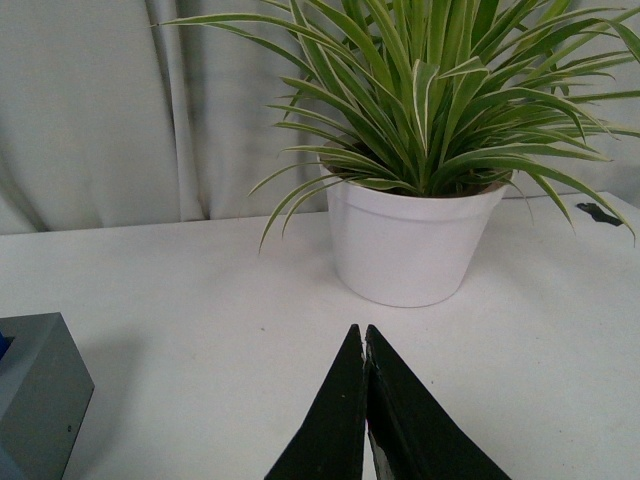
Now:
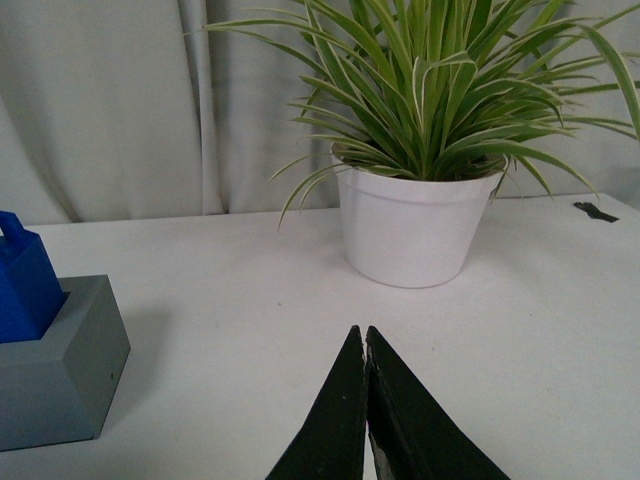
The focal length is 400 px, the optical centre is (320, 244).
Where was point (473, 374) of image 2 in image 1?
[477, 414]
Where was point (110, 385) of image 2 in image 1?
[66, 439]
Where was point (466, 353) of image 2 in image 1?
[468, 387]
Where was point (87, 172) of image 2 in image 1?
[51, 177]
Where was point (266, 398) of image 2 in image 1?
[246, 449]
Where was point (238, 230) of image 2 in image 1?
[219, 239]
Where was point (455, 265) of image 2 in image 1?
[455, 282]
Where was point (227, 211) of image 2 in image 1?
[208, 217]
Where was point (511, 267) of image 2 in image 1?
[514, 280]
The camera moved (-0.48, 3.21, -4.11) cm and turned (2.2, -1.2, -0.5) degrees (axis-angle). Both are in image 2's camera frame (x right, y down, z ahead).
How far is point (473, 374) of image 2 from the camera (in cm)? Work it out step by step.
In image 1: (477, 414)
Lens distortion: small
Corrected for the turn = (477, 414) rotated by (-2.2, 1.2, 0.5) degrees = (488, 435)
Parallax in y = 435 − 374 = 61 px
Pixels from centre = 435 − 244 = 191 px
Depth = (focal length × move down − pixels from centre × move ahead) / parallax = (400 × 3.21 − 191 × (-4.11)) / 61 = (1284 − (-785.01)) / 61 = 2069.01 / 61 = 33.9 cm
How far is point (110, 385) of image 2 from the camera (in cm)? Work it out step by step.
In image 1: (66, 439)
Lens distortion: small
Corrected for the turn = (66, 439) rotated by (-2.2, 1.2, 0.5) degrees = (71, 453)
Parallax in y = 453 − 385 = 68 px
Pixels from centre = 453 − 244 = 209 px
Depth = (focal length × move down − pixels from centre × move ahead) / parallax = (400 × 3.21 − 209 × (-4.11)) / 68 = (1284 − (-858.99)) / 68 = 2142.99 / 68 = 31.5 cm
